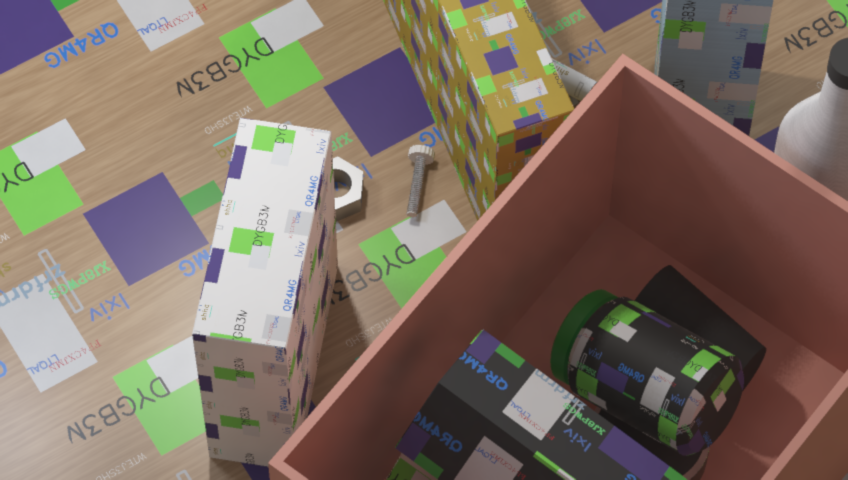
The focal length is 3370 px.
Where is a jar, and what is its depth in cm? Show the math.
Position in the image: (647, 371)
Edge pixels: (562, 322), (731, 418)
Span in the image = √((731 − 562)² + (418 − 322)²) = 194 px
Real span ≈ 13.3 cm
Distance from the camera = focal length × real span / span in the image = 3370 × 13.3 / 194 = 231.0 cm
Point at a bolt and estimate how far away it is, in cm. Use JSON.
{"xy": [420, 160], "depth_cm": 247.6}
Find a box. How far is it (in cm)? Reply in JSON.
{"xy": [266, 290], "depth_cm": 221.6}
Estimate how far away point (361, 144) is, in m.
2.496
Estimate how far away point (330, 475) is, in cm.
225.0
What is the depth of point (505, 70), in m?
2.315
